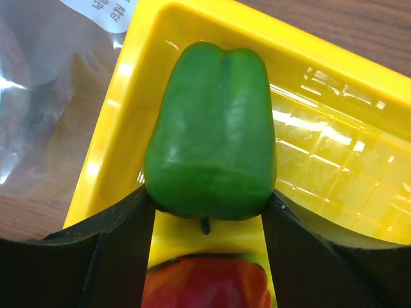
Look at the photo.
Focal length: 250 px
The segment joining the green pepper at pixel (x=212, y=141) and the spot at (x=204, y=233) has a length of 6.8 centimetres.
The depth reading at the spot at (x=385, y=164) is 17.6 centimetres.
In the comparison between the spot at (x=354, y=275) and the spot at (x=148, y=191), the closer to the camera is the spot at (x=354, y=275).
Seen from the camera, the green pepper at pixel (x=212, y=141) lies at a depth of 11.1 centimetres.
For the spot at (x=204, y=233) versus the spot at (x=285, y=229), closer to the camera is the spot at (x=285, y=229).
